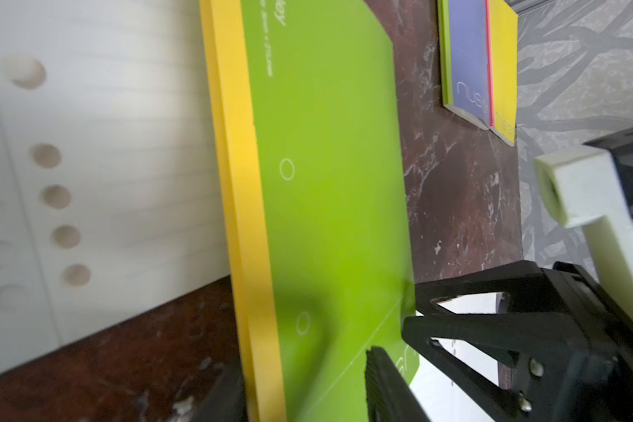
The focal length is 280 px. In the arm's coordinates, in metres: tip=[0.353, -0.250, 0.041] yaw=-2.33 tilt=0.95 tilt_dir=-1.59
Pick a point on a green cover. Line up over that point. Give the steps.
Green cover: at (317, 41)
Spot straight below the gripper: (311, 362)
Gap right in the picture ≈ 0.006 m
Gap up in the picture ≈ 0.112 m
Picture right, in the arm's axes = (cos(yaw), sin(yaw)) = (cos(-2.33), sin(-2.33)) = (-0.688, -0.725)
Picture up, in the arm's axes = (-sin(yaw), cos(yaw)) = (0.725, -0.688)
Move = gap right · picture right + gap up · picture up = 0.006 · (-0.688, -0.725) + 0.112 · (0.725, -0.688) = (0.077, -0.081) m
Goal = tip + move = (0.353, -0.250) + (0.077, -0.081) = (0.430, -0.331) m
Distance to move = √(0.077² + (-0.081)²) = 0.112 m
Lined up to begin with (within 0.02 m)? 0.112 ≥ 0.02, so no
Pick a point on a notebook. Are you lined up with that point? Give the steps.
Notebook: at (455, 7)
Spot straight below the gripper: (311, 362)
Gap right in the picture ≈ 0.216 m
Gap up in the picture ≈ 0.252 m
Picture right, in the arm's axes = (cos(yaw), sin(yaw)) = (cos(-2.33), sin(-2.33)) = (-0.688, -0.725)
Picture up, in the arm's axes = (-sin(yaw), cos(yaw)) = (0.725, -0.688)
Move = gap right · picture right + gap up · picture up = 0.216 · (-0.688, -0.725) + 0.252 · (0.725, -0.688) = (0.034, -0.330) m
Goal = tip + move = (0.353, -0.250) + (0.034, -0.330) = (0.387, -0.580) m
Distance to move = √(0.034² + (-0.330)²) = 0.332 m
Lined up (within 0.02 m)? 0.332 ≥ 0.02, so no
